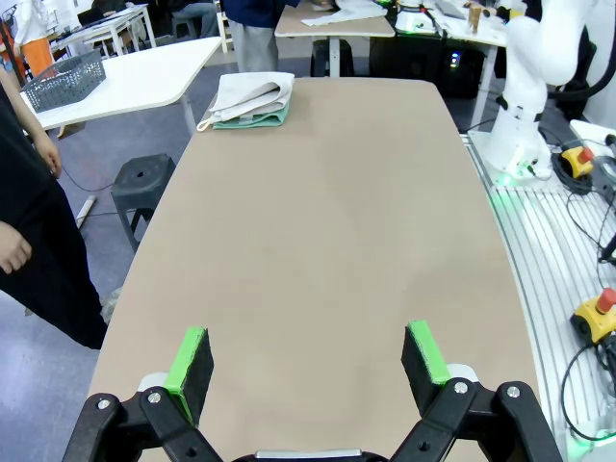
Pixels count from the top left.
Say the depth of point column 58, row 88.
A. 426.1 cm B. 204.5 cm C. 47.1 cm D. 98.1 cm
D

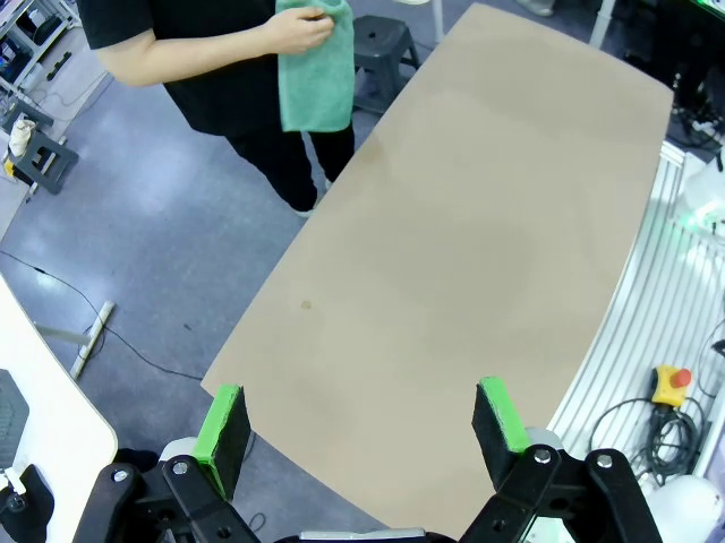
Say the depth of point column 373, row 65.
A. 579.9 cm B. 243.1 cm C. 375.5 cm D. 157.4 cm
D

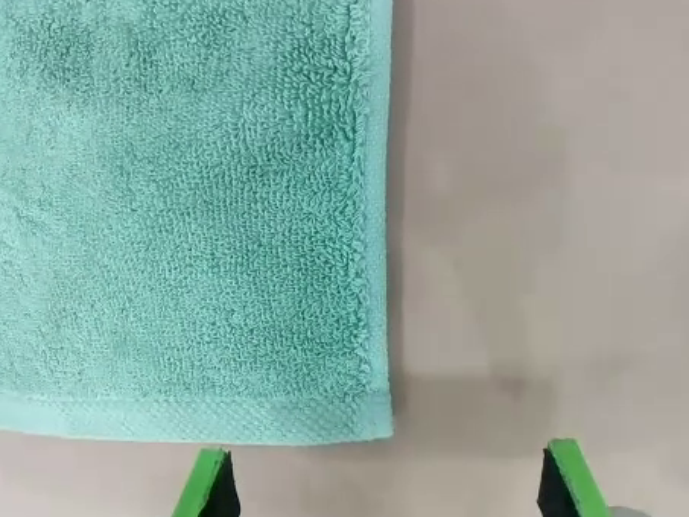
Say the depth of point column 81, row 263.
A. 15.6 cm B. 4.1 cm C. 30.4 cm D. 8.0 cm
A

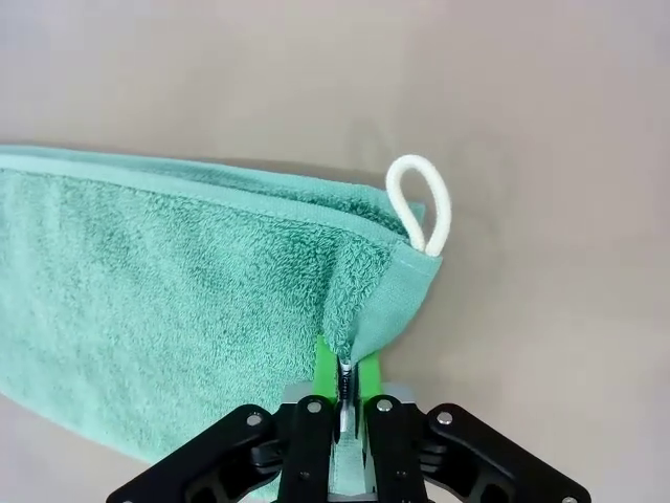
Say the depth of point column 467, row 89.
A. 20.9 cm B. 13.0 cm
B

